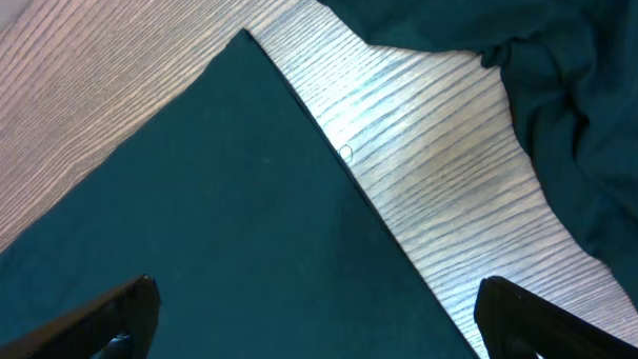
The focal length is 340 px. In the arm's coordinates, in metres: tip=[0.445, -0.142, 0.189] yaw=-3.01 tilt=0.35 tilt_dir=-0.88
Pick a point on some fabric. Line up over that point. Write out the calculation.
Fabric: pixel (564, 32)
Where the gripper would land: (362, 180)
Gap right in the picture ≈ 0.131 m
Gap up in the picture ≈ 0.107 m
Picture right, in the arm's axes = (cos(yaw), sin(yaw)) = (cos(-3.01), sin(-3.01)) = (-0.991, -0.131)
Picture up, in the arm's axes = (-sin(yaw), cos(yaw)) = (0.131, -0.991)
Move = gap right × picture right + gap up × picture up = 0.131 × (-0.991, -0.131) + 0.107 × (0.131, -0.991) = (-0.116, -0.123) m
Goal = tip + move = (0.445, -0.142) + (-0.116, -0.123) = (0.329, -0.265) m
Distance to move = √((-0.116)² + (-0.123)²) = 0.169 m
Lined up to begin with (within 0.02 m)? 0.169 ≥ 0.02, so no
